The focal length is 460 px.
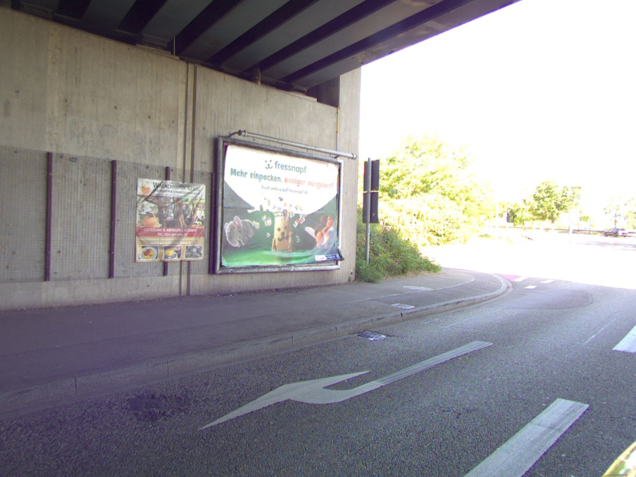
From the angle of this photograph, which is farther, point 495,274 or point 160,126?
point 495,274

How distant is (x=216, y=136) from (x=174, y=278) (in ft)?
9.52

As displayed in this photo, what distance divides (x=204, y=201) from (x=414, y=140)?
191 ft

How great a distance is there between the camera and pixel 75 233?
7.29 m

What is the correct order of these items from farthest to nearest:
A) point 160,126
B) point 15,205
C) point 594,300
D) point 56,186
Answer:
point 594,300, point 160,126, point 56,186, point 15,205

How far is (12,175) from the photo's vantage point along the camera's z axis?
653cm

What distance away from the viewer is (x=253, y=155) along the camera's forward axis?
32.3ft

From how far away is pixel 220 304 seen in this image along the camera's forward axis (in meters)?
8.12

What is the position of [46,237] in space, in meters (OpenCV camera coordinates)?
(-4.35, -0.01, 6.92)

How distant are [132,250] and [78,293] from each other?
1.18 metres

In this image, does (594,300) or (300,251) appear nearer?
(300,251)

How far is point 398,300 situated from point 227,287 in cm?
354

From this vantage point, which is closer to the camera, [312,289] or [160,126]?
[160,126]

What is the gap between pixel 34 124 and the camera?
265 inches

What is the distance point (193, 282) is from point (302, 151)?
400 cm

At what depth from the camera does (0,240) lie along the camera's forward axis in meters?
6.44

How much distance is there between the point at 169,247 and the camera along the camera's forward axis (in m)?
8.49

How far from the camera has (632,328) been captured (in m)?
8.36

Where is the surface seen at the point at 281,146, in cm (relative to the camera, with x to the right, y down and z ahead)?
(-85, -201, 1042)

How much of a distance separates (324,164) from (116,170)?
17.5 ft

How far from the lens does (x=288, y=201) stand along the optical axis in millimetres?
10654

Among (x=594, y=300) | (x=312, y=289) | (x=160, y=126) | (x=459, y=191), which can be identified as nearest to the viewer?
(x=160, y=126)

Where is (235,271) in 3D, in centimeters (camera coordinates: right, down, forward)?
(-177, 69, 974)
